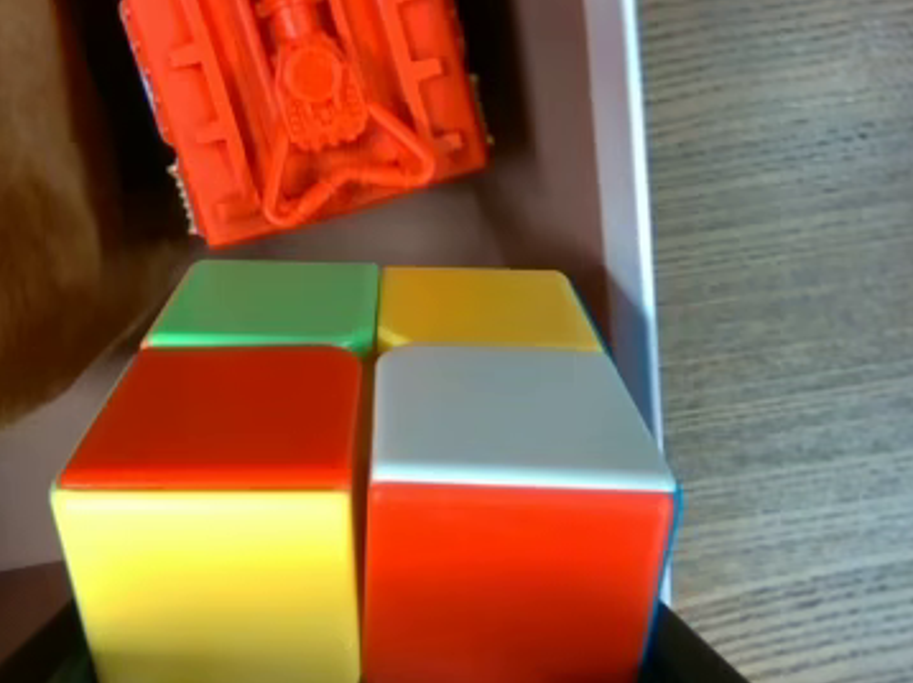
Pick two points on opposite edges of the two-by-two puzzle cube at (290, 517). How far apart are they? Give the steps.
True size ≈ 4.9 cm
Edge pixels: (57, 517), (674, 517)
Apparent size = 674 - 57 = 617 px
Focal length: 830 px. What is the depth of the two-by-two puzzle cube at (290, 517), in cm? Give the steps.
Depth = focal length × true size / apparent size = 830 × 4.9 / 617 = 6.6 cm
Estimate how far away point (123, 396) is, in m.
0.07
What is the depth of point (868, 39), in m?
0.19
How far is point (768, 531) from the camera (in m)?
0.22
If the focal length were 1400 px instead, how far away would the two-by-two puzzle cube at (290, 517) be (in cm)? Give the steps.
Depth = focal length × true size / apparent size = 1400 × 4.9 / 617 = 11.1 cm
